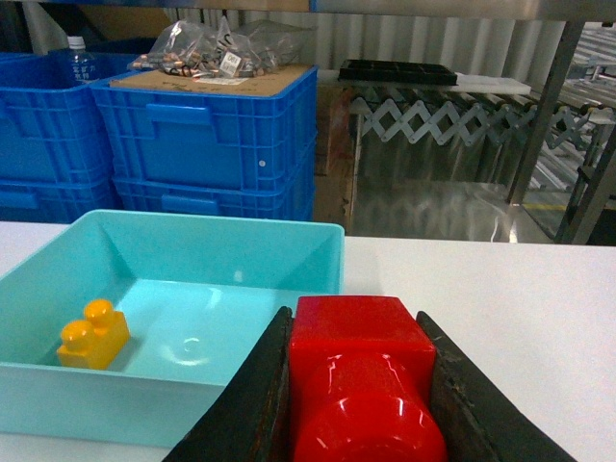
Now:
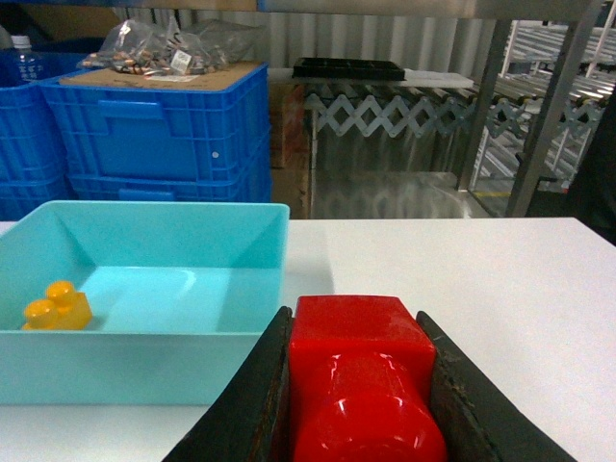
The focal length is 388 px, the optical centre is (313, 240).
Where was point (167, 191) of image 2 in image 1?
[211, 199]
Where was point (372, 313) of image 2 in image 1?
on the gripper
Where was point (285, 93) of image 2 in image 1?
[333, 97]
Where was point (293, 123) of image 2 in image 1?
[338, 128]
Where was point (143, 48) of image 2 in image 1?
[193, 50]
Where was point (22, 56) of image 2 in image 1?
[76, 56]
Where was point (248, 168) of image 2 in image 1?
[294, 177]
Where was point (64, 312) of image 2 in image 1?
[101, 334]
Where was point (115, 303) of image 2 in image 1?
[153, 322]
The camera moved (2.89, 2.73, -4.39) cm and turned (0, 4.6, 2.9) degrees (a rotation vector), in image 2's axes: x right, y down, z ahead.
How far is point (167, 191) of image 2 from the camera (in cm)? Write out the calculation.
Same point in image 1: (211, 199)
Lens distortion: small
Corrected for the turn = (211, 199) rotated by (0, -4.6, -2.9) degrees = (175, 204)
Shift in y = 204 - 191 = 13 px
Pixels from centre = 204 - 240 = -36 px
Depth = (focal length × move down - pixels from centre × move ahead) / shift = (388 × 2.73 - (-36) × (-4.39)) / 13 = (1059.24 - 158.04) / 13 = 901.2 / 13 = 69.3 cm
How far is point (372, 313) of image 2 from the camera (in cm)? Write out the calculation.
Same point in image 1: it moves with the camera, so can't triangulate
Depth by eye ≈ 9.5 cm
